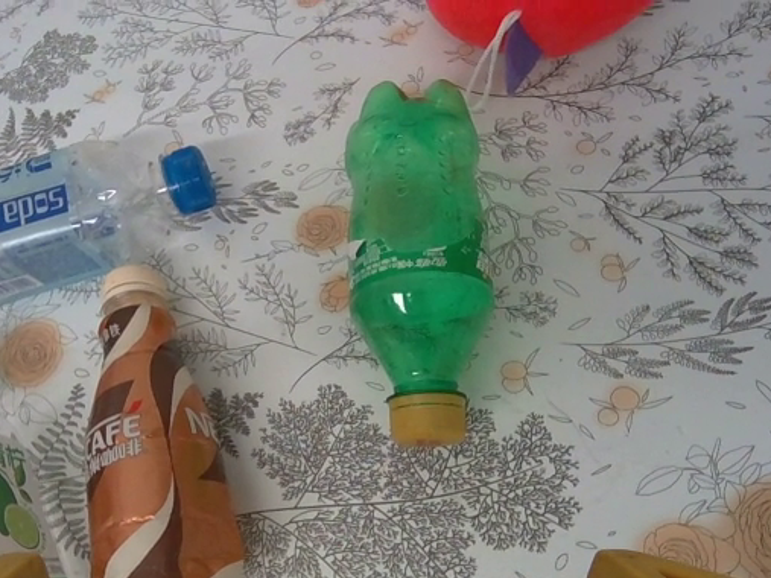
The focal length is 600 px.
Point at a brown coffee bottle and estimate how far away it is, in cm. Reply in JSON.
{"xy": [154, 458], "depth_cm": 23.6}
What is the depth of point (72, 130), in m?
0.374
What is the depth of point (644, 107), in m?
0.298
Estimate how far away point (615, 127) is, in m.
0.298
